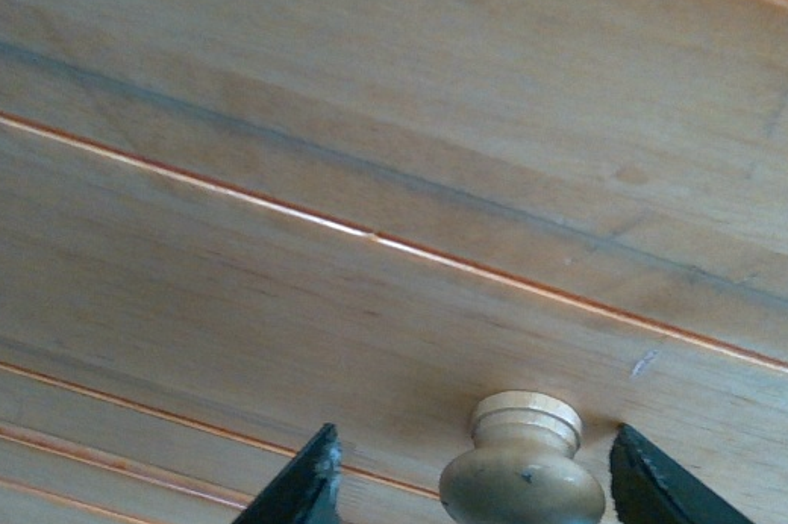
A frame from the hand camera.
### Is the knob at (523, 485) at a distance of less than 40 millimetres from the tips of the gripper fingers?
Yes

